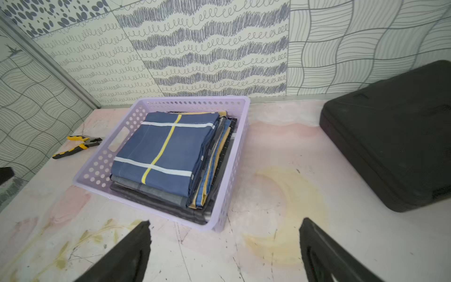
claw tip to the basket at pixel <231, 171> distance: 15.7 cm.
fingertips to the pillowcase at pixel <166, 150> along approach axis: 23.4 cm.
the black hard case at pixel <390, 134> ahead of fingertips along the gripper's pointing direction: 16.7 cm.
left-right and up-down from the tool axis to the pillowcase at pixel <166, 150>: Left by 12.7 cm / down by 8.9 cm.
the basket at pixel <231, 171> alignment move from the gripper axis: Right by 1.0 cm / down by 6.8 cm.
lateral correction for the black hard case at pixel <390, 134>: Right by 26.4 cm.
